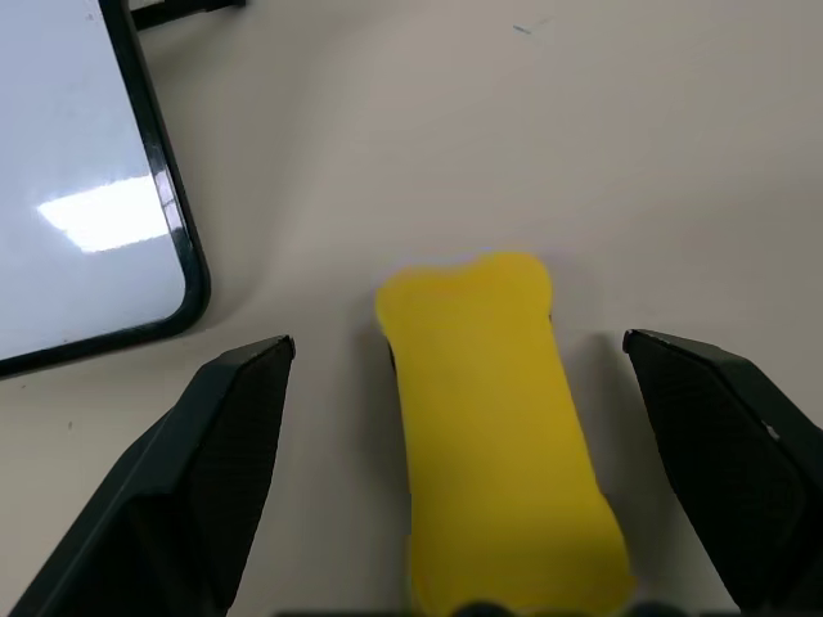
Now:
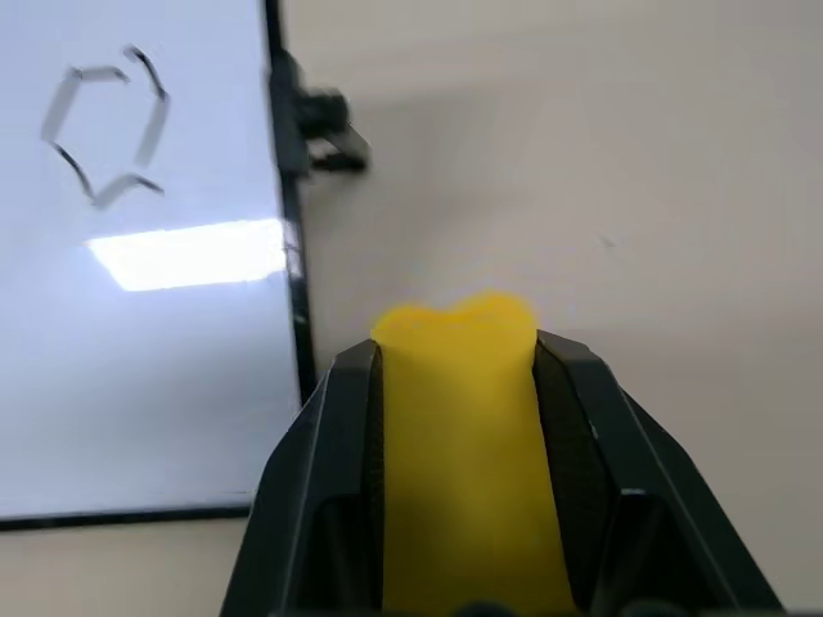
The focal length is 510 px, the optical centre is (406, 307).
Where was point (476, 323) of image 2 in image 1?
moved
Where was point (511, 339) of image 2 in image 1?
moved
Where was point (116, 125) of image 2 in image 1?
out of view
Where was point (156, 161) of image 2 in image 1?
out of view
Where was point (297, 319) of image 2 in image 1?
moved
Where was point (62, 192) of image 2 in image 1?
out of view
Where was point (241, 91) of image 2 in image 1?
out of view
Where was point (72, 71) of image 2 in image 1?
out of view
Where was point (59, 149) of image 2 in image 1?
out of view
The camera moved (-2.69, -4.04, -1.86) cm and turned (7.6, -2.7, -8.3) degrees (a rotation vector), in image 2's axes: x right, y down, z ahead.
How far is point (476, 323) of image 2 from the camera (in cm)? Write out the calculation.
Same point in image 1: it moved, so can't triangulate
Depth ~ 9.4 cm
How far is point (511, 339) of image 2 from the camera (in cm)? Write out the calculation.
Same point in image 1: it moved, so can't triangulate
Depth ~ 9.3 cm
